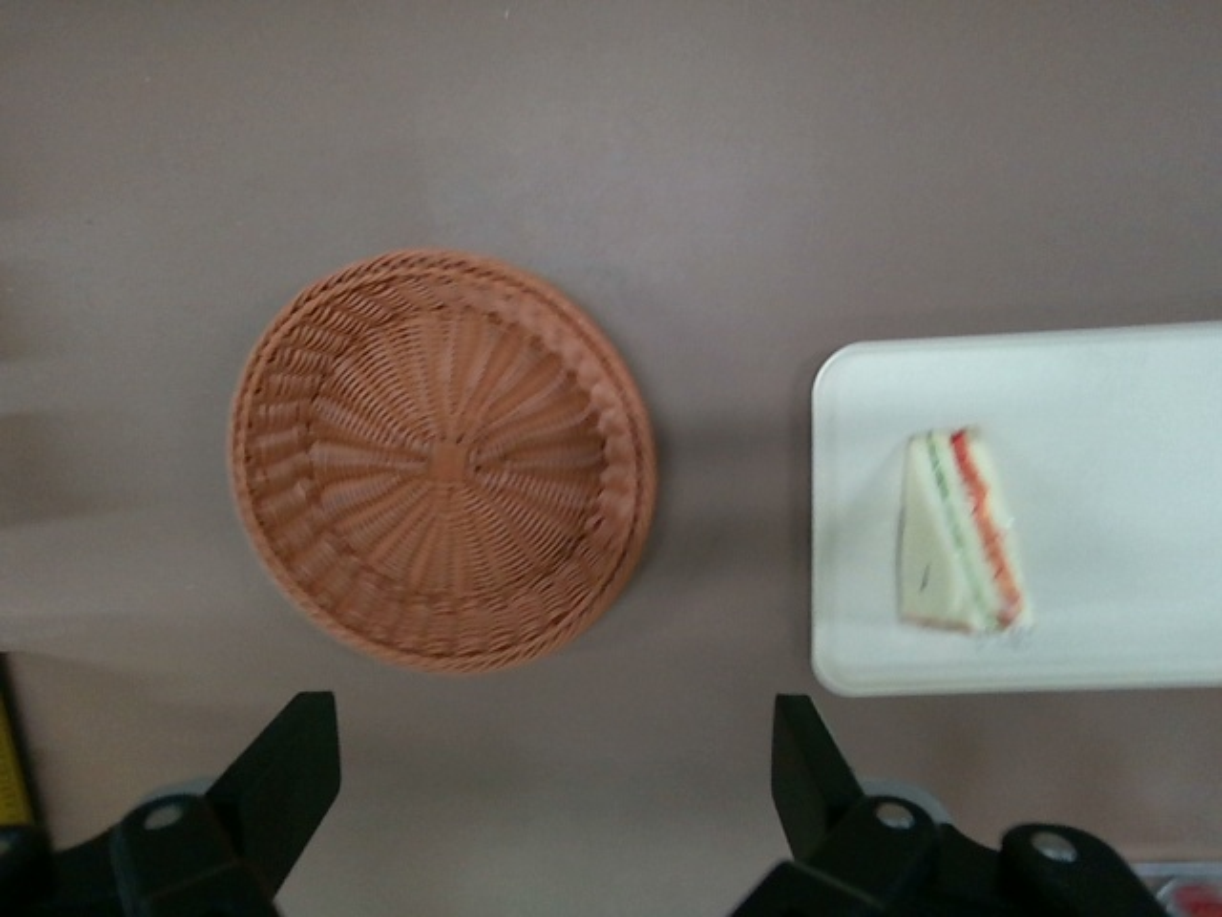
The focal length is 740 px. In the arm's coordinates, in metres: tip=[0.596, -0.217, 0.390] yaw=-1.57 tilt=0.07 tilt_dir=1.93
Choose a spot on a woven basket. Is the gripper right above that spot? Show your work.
Woven basket: at (443, 467)
Where the gripper would land: (627, 451)
Offset right in the image ≈ -0.134 m
Offset up in the image ≈ -0.017 m
Image right, in the arm's axes = (cos(yaw), sin(yaw)) = (cos(-1.57), sin(-1.57)) = (0.001, -1.000)
Image up, in the arm's axes = (-sin(yaw), cos(yaw)) = (1.000, 0.001)
Move = offset right * image right + offset up * image up = -0.134 * (0.001, -1.000) + (-0.017) * (1.000, 0.001) = (-0.017, 0.134) m
New position = tip + move = (0.596, -0.217) + (-0.017, 0.134) = (0.579, -0.083) m
Length of the move = sqrt((-0.017)^2 + 0.134^2) = 0.135 m
Lined up (within 0.02 m)? 0.135 >= 0.02, so no
